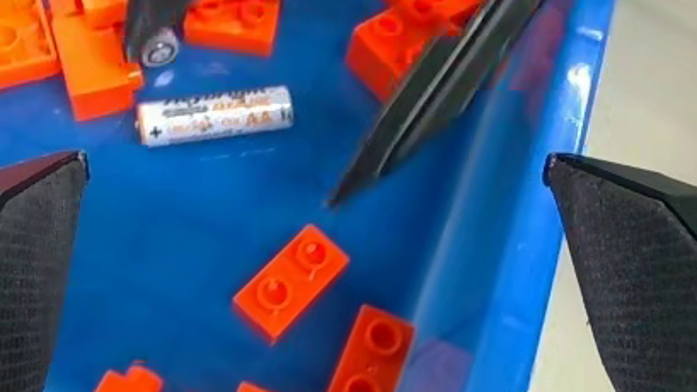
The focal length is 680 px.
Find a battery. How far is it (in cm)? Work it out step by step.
Position in the image: (172, 121)
Edge pixels: (136, 126), (292, 107)
Apparent size = √((292 - 136)² + (126 - 107)²) = 157 px
Physical size ≈ 4.6 cm
Distance = focal length × physical size / apparent size = 680 × 4.6 / 157 = 19.9 cm
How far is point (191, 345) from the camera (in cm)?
17.3
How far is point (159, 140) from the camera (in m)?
0.197
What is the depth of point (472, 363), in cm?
12.1
